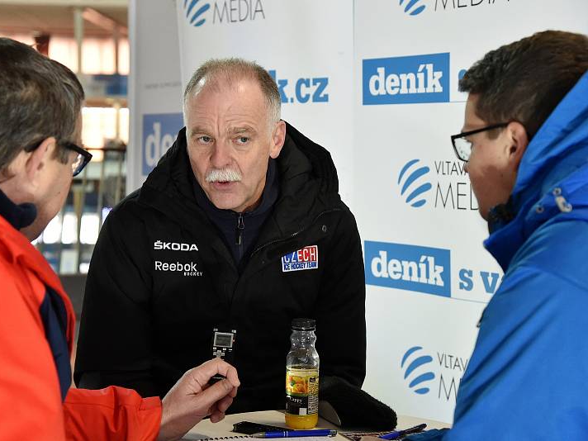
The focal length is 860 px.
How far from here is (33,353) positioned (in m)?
1.15

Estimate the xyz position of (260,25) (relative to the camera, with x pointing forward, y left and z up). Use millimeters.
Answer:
(3676, 143, 838)

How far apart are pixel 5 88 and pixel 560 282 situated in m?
0.85

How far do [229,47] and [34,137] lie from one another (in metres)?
2.53

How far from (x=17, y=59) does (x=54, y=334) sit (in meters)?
0.42

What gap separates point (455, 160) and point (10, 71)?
86.1 inches

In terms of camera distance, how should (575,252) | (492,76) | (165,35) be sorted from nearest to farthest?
(575,252) → (492,76) → (165,35)

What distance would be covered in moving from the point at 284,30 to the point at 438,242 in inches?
44.0

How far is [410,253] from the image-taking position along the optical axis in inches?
134

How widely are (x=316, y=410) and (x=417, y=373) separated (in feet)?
5.40

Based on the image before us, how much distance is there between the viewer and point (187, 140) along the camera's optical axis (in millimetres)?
2376

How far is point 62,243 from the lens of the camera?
7.53 m

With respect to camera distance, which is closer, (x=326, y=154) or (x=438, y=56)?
(x=326, y=154)

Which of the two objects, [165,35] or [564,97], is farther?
[165,35]

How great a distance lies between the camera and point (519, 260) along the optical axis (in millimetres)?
1248

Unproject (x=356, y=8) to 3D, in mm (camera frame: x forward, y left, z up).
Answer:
(3550, -258, 876)

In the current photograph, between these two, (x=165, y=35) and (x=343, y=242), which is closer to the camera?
(x=343, y=242)

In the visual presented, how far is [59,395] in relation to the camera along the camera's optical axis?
1187 mm

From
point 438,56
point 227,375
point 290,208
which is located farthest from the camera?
point 438,56

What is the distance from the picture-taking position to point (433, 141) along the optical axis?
3299mm

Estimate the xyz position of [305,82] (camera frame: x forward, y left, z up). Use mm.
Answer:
(3598, -50, 577)

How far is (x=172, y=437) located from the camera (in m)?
1.75

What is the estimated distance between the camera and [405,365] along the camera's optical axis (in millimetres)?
3470
